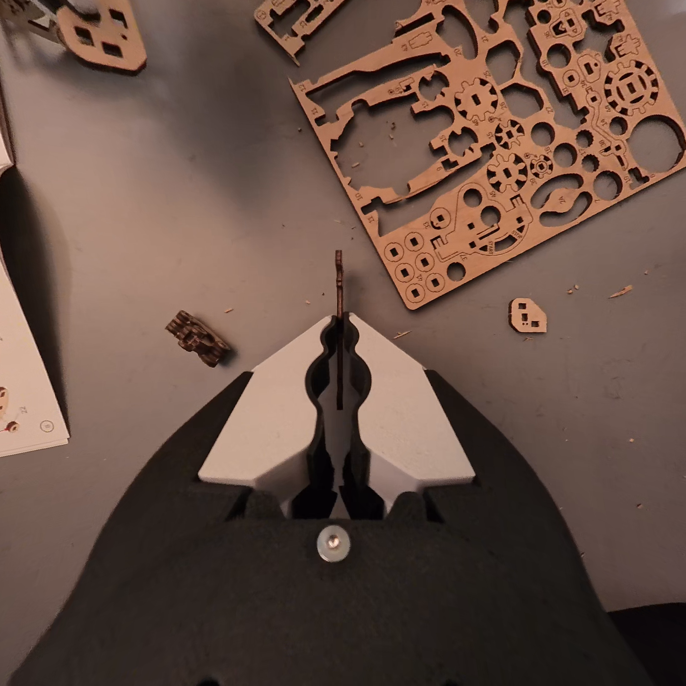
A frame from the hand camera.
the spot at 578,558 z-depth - 5.2 cm
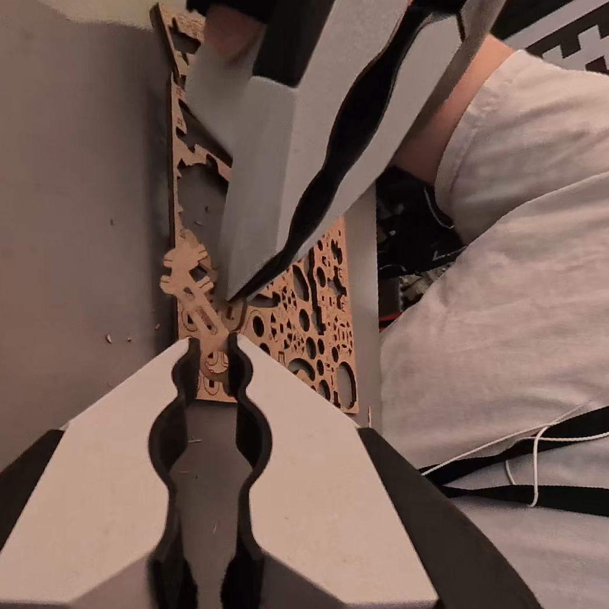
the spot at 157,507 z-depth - 7.0 cm
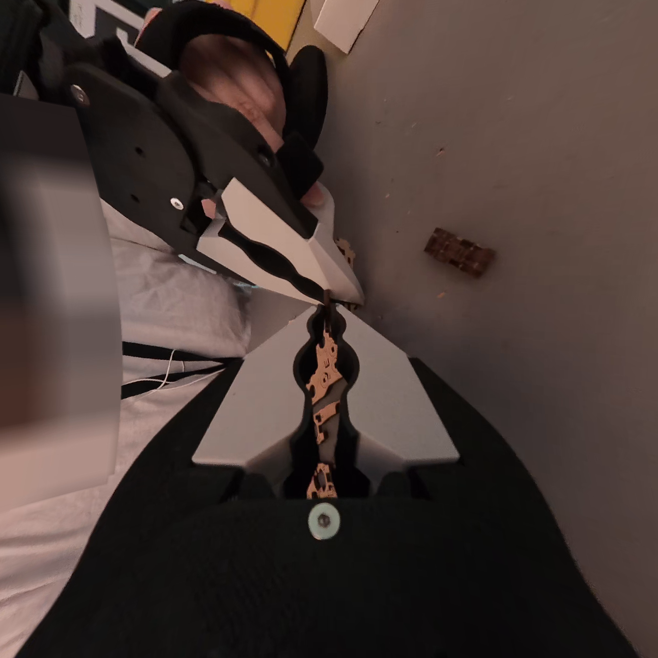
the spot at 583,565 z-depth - 8.2 cm
